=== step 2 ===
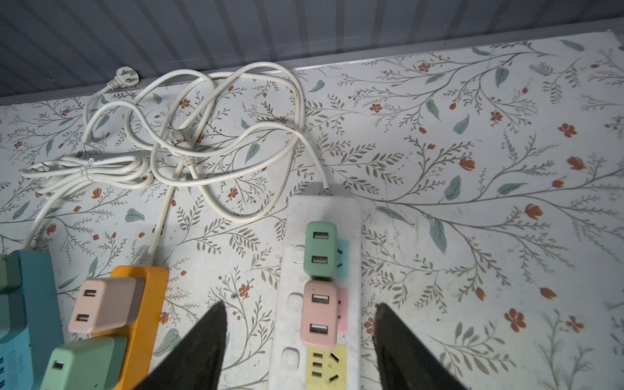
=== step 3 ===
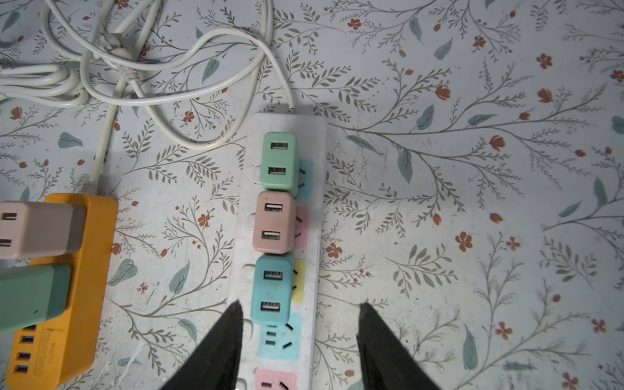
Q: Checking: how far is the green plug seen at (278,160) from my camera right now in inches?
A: Depth: 6.3 in.
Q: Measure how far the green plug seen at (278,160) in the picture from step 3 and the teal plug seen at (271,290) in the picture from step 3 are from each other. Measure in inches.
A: Roughly 3.3 in.
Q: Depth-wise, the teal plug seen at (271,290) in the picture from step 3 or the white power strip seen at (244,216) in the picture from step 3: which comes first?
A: The teal plug.
